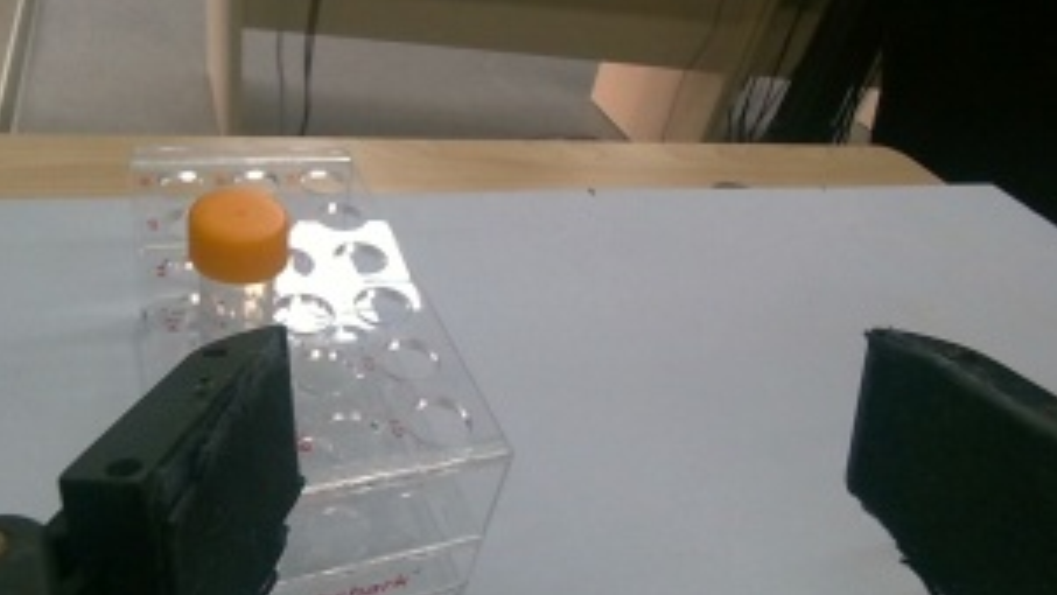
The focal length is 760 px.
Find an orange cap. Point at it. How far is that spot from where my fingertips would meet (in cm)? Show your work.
Where the fingertips would meet: pixel (560, 411), depth ≈ 11.4 cm
Orange cap: pixel (236, 215), depth ≈ 15.9 cm
Ahead = object depth - fingertip depth = 15.9 - 11.4 = 4.5 cm
Right of the fingertips ≈ -6.4 cm
Down from the fingertips ≈ -3.8 cm
Distance = √(ahead² + right² + down²) = √(4.5² + (-6.4)² + (-3.8)²) = 8.7 cm
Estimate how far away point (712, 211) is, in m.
0.483
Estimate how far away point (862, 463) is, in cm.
9.7
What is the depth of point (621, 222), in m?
0.447
